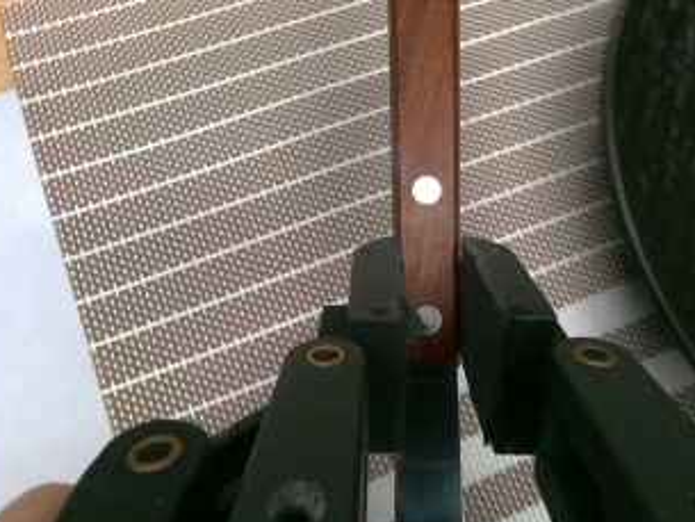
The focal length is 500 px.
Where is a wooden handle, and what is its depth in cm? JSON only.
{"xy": [429, 149], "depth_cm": 9.6}
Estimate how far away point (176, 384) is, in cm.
13.3
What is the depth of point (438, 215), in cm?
9.7
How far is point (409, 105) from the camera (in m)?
0.096
